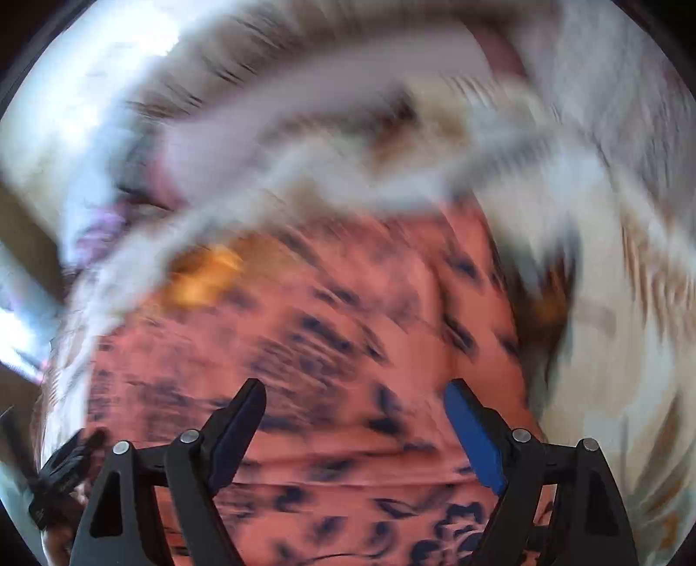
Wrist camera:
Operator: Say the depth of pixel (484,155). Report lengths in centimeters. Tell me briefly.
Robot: The camera's distance to pixel (484,155) comes out to 21.2 centimeters.
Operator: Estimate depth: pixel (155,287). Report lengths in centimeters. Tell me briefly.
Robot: The z-distance from the camera to pixel (155,287) is 25.5 centimeters.
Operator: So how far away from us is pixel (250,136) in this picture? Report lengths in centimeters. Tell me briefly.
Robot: From the lens, pixel (250,136) is about 36.0 centimeters away.
